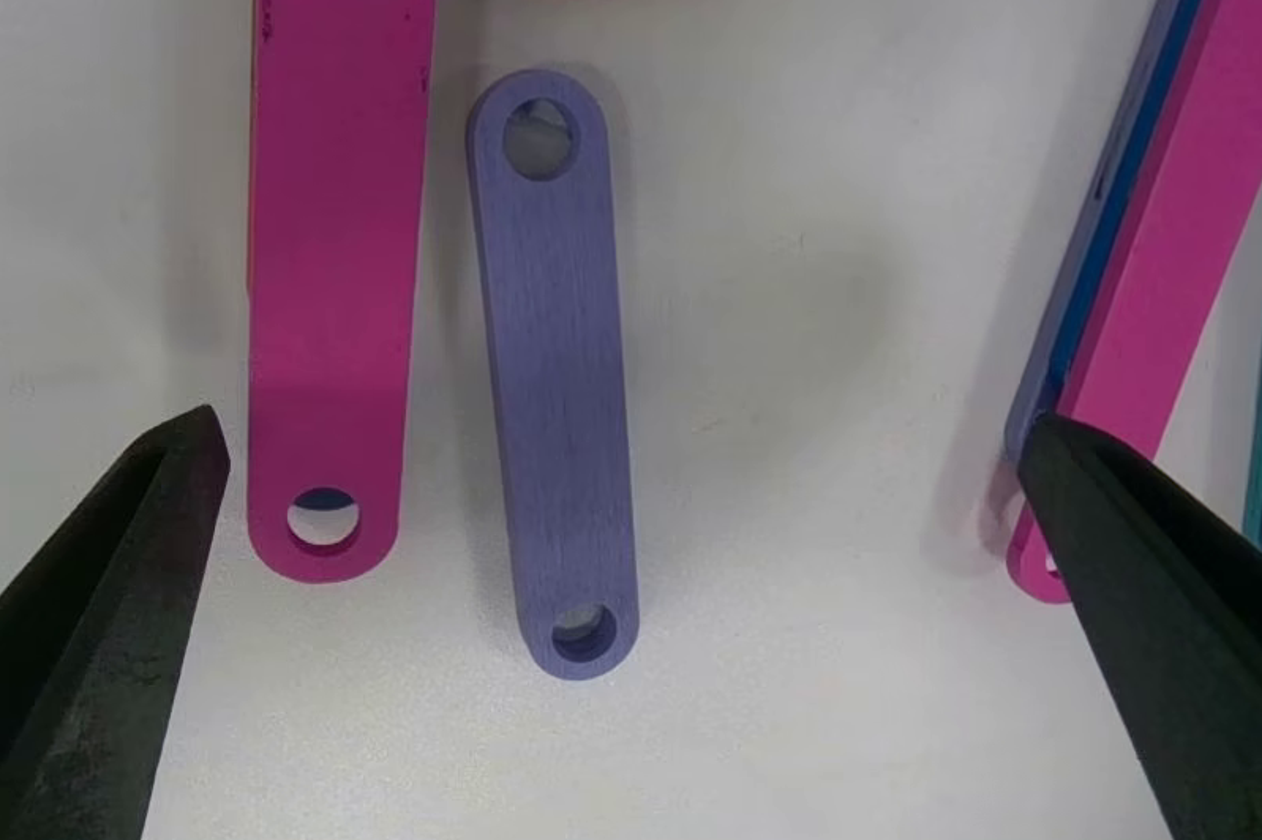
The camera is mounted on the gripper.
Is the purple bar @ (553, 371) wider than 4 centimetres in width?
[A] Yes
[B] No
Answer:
B
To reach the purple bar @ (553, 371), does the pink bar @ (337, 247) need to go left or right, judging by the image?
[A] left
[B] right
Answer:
B
